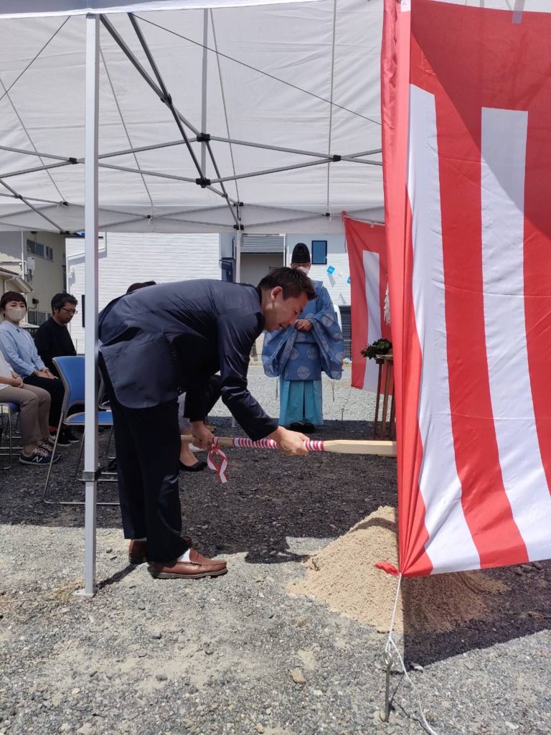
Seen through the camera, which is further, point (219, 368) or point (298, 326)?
point (298, 326)

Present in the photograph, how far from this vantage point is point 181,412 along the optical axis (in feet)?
14.5

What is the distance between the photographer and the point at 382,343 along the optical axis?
4730 mm

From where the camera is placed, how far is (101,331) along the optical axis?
7.39 ft

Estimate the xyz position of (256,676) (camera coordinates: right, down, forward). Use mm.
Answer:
(-64, 1035, 1704)

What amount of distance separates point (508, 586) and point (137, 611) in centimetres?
165

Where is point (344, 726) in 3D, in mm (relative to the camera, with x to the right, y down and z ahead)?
(202, 1058, 1498)

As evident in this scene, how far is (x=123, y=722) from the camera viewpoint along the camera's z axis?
1501mm

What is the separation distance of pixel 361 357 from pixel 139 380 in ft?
12.3

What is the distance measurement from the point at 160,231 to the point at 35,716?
5374mm

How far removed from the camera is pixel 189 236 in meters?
18.1

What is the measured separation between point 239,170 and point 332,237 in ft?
42.6

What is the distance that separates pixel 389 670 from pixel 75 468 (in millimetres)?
3152

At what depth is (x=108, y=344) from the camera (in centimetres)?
220

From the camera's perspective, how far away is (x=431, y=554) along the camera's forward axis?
1662mm

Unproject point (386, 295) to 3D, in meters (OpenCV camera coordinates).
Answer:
(1.08, -0.70, 4.94)

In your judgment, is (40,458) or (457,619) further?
(40,458)

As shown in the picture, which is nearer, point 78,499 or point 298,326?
point 78,499

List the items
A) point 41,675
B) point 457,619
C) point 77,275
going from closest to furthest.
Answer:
1. point 41,675
2. point 457,619
3. point 77,275

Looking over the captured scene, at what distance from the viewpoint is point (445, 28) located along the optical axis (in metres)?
1.73

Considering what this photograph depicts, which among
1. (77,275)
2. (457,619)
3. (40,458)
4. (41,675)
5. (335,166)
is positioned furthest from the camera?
(77,275)

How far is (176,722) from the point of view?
4.94 ft

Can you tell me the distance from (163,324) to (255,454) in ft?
8.71
